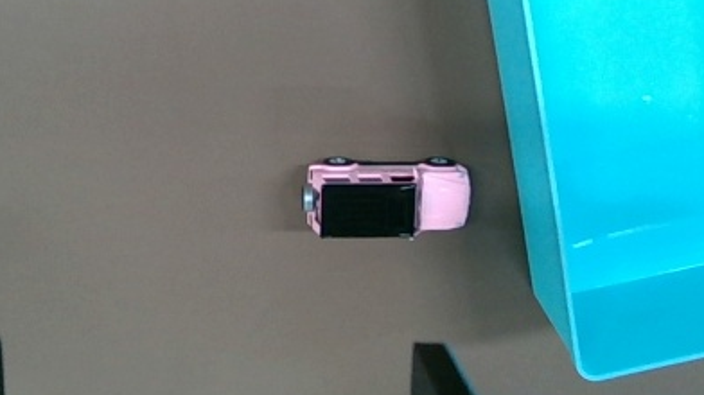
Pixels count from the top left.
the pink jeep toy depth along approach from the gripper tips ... 340 millimetres
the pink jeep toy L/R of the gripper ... Right
